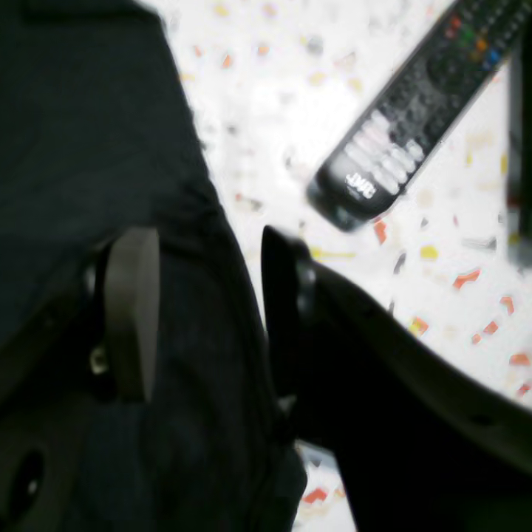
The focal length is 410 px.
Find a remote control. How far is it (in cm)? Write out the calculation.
Location: (366, 172)
Edges: (392, 78), (451, 126)
Size in pixels = sqrt((451 - 392)**2 + (126 - 78)**2) = 76 px
True size ~ 4.2 cm
Depth = focal length * true size / size in pixels = 410 * 4.2 / 76 = 22.7 cm
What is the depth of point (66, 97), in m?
0.23
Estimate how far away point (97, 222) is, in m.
0.23
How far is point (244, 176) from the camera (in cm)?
23.5
